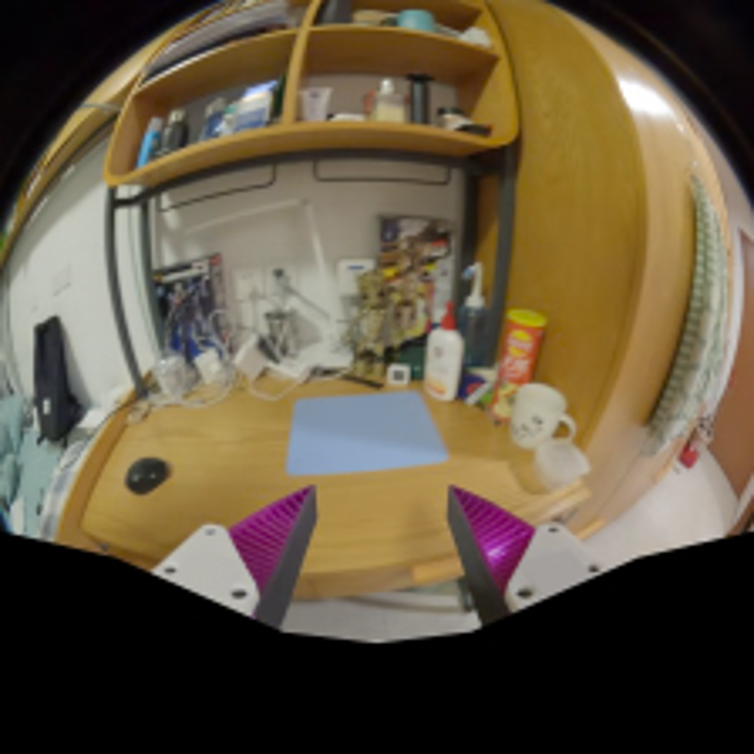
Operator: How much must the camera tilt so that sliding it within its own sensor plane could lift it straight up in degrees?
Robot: 31 degrees
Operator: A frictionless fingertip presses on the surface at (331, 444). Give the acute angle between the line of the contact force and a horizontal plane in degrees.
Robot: 89 degrees
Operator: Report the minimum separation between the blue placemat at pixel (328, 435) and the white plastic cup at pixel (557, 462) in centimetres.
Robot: 14.9 cm
